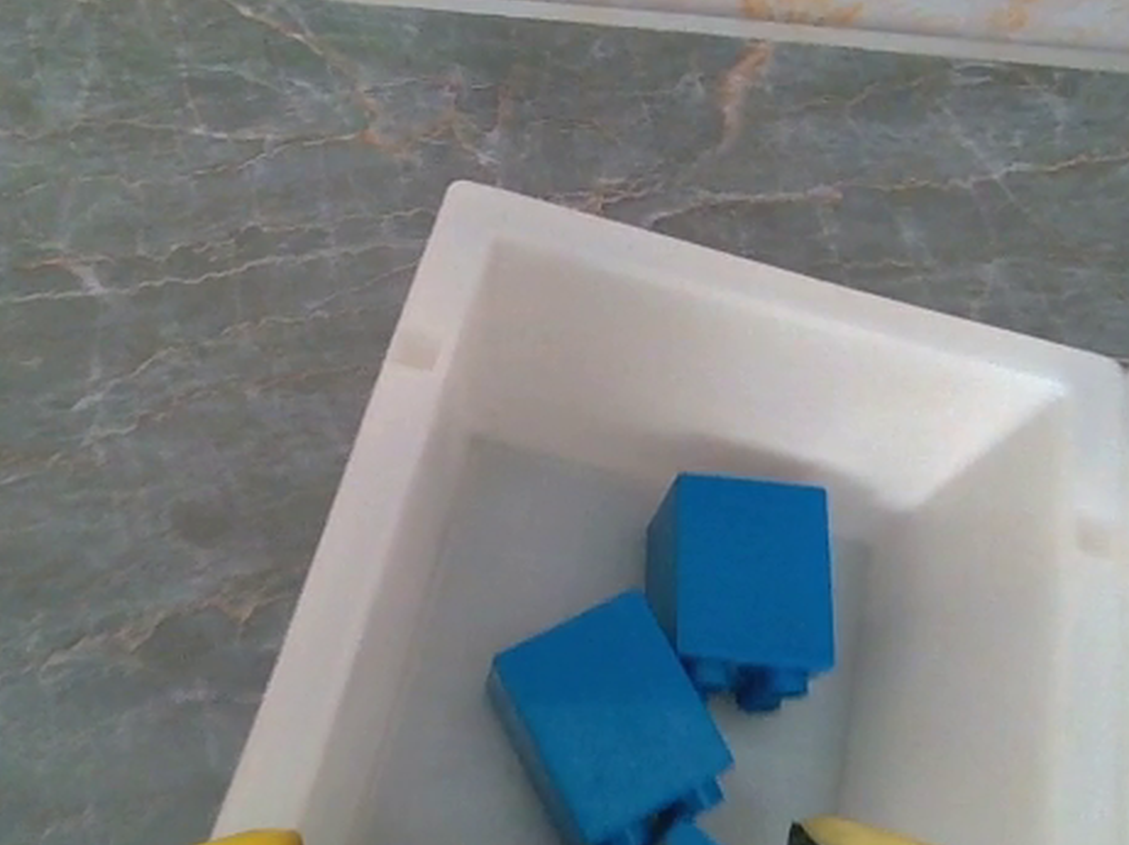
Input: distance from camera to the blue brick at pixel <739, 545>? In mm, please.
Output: Around 193mm.
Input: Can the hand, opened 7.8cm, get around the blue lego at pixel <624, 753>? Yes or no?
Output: Yes.
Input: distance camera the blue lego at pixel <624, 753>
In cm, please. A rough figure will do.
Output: Around 18cm.
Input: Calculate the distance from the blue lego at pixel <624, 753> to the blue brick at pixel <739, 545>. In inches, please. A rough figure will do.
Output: Around 2in.
